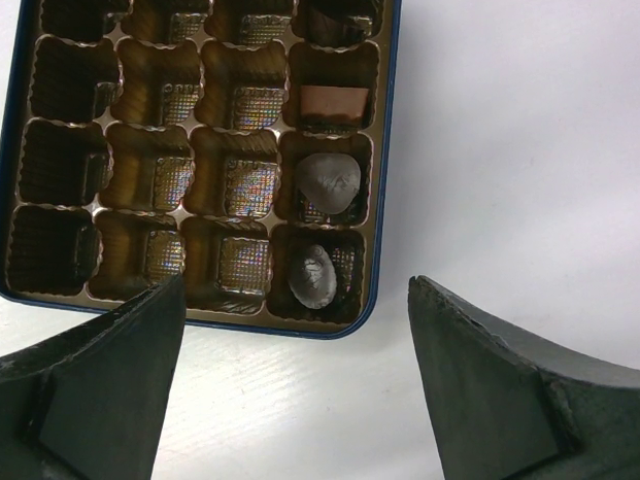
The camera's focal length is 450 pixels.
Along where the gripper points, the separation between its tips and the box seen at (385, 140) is 0.070 metres.
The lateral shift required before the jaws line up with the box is 0.038 metres right.
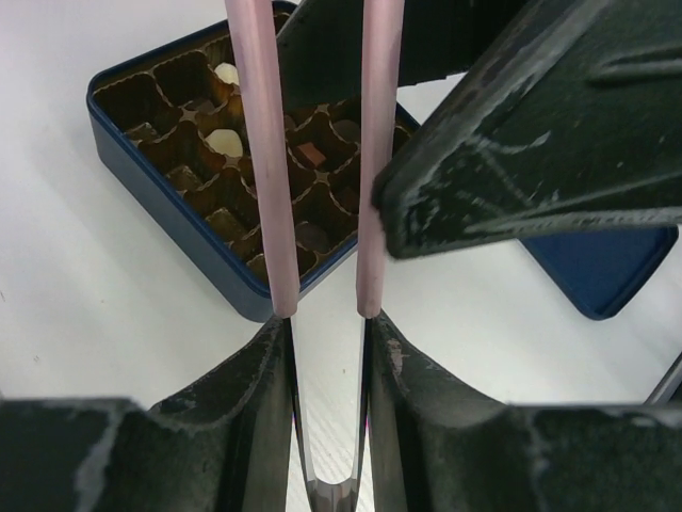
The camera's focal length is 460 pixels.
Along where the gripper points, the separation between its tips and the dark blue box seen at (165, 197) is 0.119 metres.
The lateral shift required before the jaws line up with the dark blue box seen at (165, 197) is 0.098 metres left.
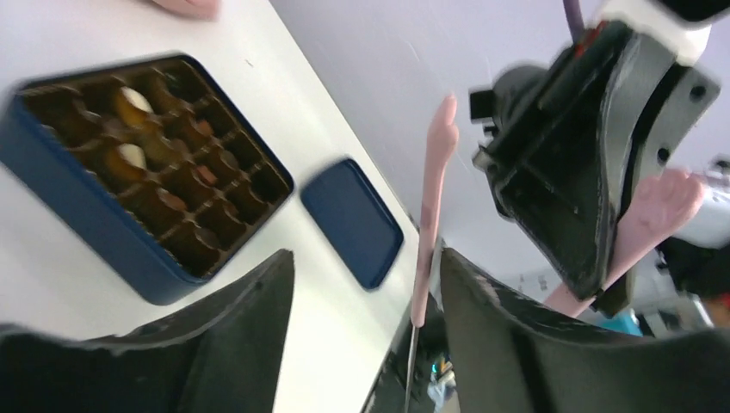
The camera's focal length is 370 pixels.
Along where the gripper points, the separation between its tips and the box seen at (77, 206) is 0.089 metres.
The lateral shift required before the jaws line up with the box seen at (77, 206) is 0.208 metres left.
